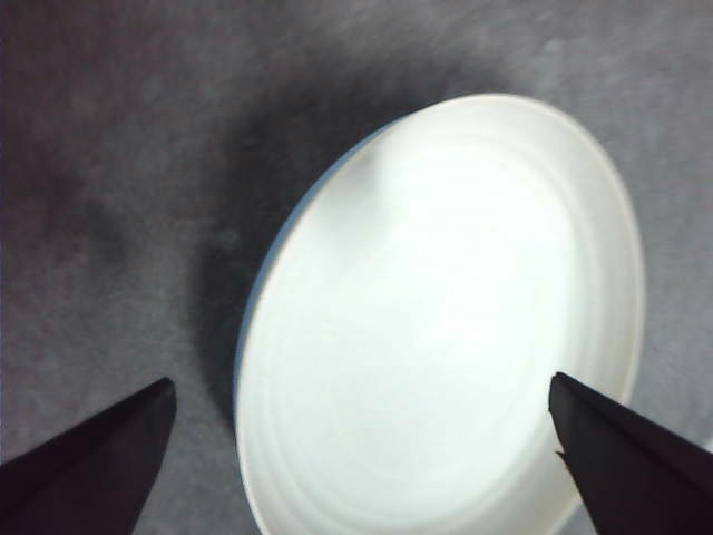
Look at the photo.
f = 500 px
<question>Which way should I jog the tool to line it up with the white plate at (457,264), left or right?</question>
<answer>Right</answer>
<question>Robot self-check: advance 4 cm in gripper direction; still short of the white plate at (457,264)? True or false?</question>
<answer>True</answer>
